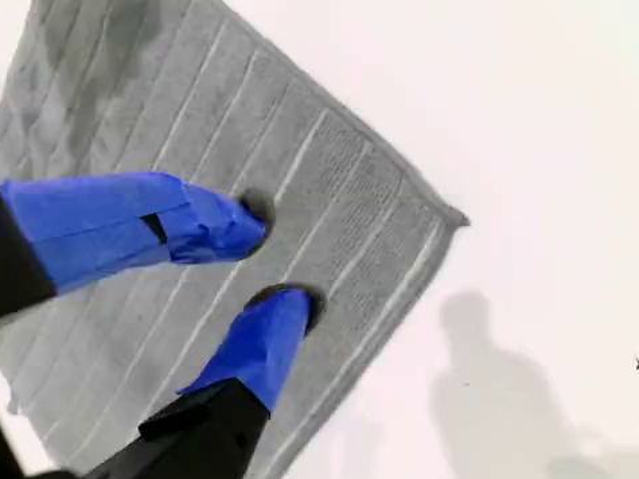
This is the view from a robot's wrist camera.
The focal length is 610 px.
**What depth would a depth sensor at the camera report for the spot at pixel x=435, y=162? Measure in centimetres. A rough figure will do.**
About 24 centimeters

**does the spot at pixel x=419, y=427 sit closer to the lens than the towel at x=112, y=90 does**
Yes

**Quick check: how far is the towel at x=112, y=90 from the spot at pixel x=318, y=241? Measure in centimetres. A rough figure will do.**
About 15 centimeters

**How far is the spot at pixel x=577, y=69 from where the picture was taken? Measure in centimetres. A rough figure will do.**
About 21 centimeters

